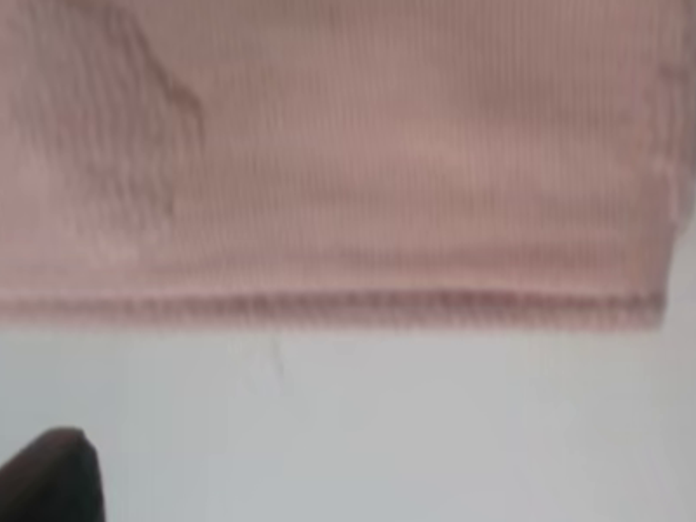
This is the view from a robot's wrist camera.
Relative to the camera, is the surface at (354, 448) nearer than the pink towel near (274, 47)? no
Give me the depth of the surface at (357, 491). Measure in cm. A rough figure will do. Its depth is about 18cm.
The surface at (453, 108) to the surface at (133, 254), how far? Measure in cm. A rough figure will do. About 5cm, straight-line.
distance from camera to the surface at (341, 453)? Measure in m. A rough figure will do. Roughly 0.17m from the viewpoint.
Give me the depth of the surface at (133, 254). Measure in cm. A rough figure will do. Maybe 16cm.
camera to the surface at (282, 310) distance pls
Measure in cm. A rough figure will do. Somewhere near 16cm.
